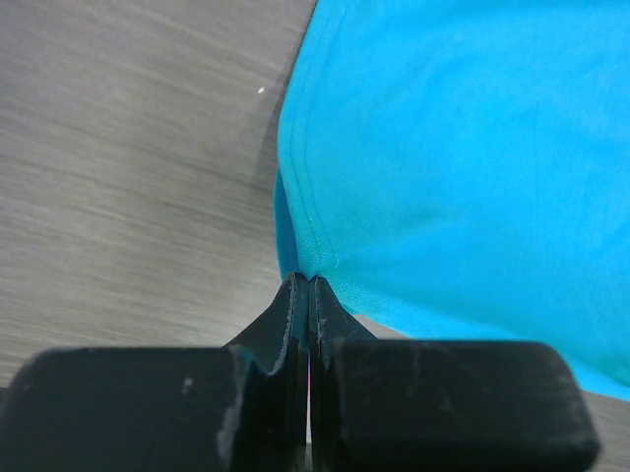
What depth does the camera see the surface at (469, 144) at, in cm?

It's about 26.2cm away.

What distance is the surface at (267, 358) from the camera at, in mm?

About 72mm.

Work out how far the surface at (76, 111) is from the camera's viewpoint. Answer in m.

Roughly 0.209m.

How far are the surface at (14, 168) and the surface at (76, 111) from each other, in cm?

Looks like 4.5cm.

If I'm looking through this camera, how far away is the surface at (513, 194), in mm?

The camera is 275mm from the surface at (513, 194).

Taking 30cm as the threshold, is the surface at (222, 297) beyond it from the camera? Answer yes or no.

No.

